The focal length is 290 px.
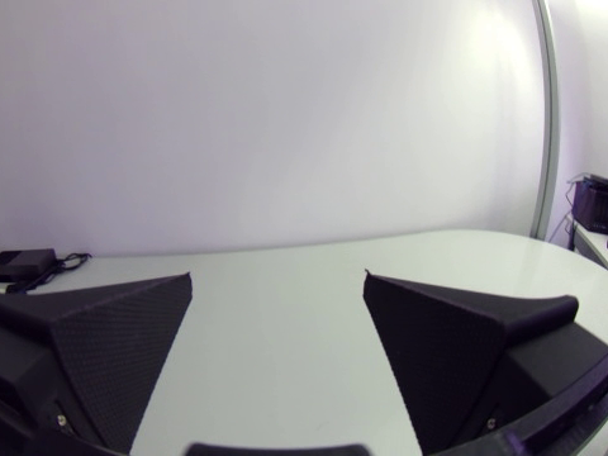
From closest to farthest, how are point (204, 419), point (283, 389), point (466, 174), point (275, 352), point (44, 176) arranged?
point (204, 419)
point (283, 389)
point (275, 352)
point (44, 176)
point (466, 174)

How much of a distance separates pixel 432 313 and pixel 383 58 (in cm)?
83.2

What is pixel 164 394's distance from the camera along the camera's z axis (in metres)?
0.322

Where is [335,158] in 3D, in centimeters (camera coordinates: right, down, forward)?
(8.7, -18.7, 77.1)

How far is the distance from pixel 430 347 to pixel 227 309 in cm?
51.7

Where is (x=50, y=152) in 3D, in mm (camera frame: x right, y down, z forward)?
(-697, -196, 543)

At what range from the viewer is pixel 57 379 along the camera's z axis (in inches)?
1.26

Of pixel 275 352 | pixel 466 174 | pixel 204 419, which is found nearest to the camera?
pixel 204 419

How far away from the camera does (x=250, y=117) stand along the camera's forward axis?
675 mm

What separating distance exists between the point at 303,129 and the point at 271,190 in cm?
18.2

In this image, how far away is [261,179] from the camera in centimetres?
74.0

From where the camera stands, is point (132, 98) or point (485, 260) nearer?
point (132, 98)

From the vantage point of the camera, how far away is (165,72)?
1.883ft

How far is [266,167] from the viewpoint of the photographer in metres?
0.732

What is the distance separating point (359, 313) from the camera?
53.1cm

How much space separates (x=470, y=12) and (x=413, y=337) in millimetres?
1190

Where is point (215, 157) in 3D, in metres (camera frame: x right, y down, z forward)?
(-0.221, -0.177, 0.688)

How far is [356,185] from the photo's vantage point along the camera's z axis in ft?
2.675

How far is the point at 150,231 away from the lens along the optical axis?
2.324 feet

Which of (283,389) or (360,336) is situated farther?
(360,336)

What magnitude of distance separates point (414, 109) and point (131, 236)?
912 mm

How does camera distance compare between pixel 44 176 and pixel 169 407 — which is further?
pixel 44 176

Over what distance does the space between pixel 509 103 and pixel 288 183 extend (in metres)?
0.984
